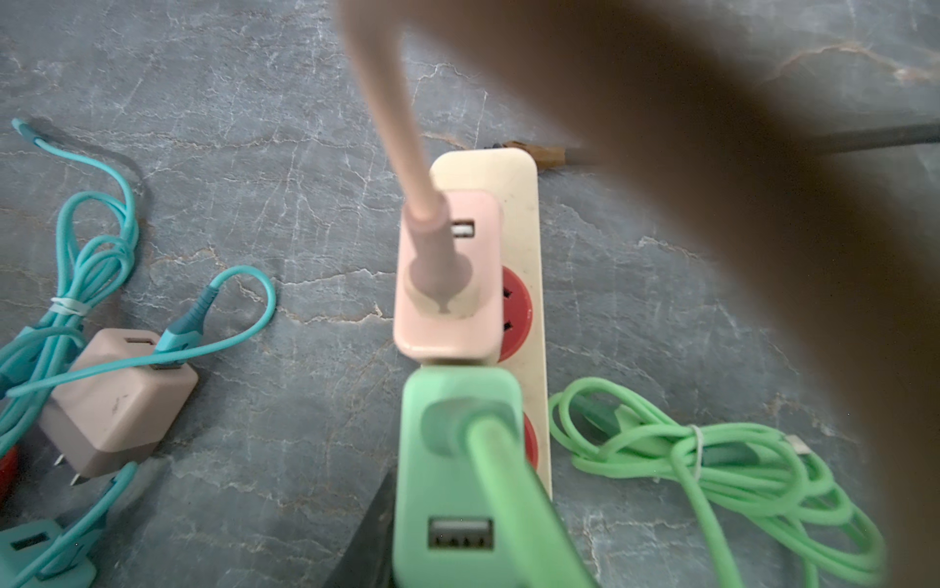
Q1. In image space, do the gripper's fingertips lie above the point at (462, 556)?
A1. yes

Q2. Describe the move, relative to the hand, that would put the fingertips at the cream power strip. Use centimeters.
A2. 1.5 to the right, 6.9 up, 7.6 forward

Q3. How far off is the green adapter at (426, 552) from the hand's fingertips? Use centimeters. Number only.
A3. 3.4

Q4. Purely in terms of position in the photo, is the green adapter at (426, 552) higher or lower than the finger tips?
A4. lower

